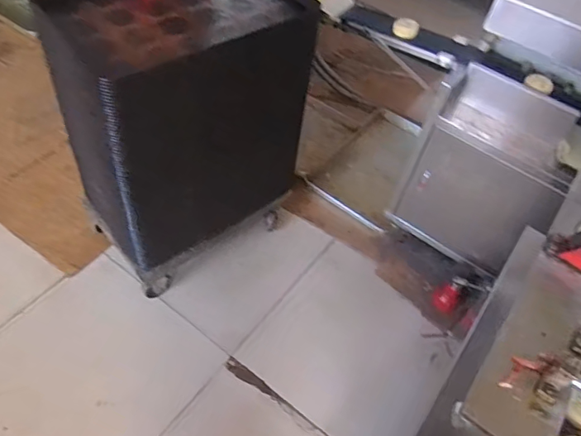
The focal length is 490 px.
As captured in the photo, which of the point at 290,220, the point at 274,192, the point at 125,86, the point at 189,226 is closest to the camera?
the point at 125,86

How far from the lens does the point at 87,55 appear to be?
3.693ft

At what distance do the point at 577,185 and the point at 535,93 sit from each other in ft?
1.624

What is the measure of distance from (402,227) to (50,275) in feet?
3.949

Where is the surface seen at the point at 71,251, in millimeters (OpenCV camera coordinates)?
(-758, 114, 1678)

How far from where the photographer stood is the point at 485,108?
1413 millimetres

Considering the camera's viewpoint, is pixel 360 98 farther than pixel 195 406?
Yes

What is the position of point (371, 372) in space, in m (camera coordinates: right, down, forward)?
(0.256, 0.489, 1.562)

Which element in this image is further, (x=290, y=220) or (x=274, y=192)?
(x=290, y=220)

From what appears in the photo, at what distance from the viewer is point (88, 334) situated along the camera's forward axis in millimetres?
1496

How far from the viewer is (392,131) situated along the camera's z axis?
211.9 cm

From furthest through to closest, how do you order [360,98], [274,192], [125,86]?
[360,98], [274,192], [125,86]

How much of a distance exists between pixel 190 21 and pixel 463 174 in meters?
0.894

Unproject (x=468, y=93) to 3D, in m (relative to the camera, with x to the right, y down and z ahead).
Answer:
(0.515, -0.362, 1.434)

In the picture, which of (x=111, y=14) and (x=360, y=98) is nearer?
(x=111, y=14)

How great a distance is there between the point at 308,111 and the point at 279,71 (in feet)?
2.850

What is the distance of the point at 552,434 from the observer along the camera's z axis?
0.603 metres

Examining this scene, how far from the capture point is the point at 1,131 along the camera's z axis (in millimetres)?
2073

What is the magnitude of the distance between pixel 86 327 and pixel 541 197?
1.425 metres

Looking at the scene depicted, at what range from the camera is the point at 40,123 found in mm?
2050

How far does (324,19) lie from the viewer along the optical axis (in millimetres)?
1471

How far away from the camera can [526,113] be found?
4.404ft

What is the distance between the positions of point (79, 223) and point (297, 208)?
79.8cm
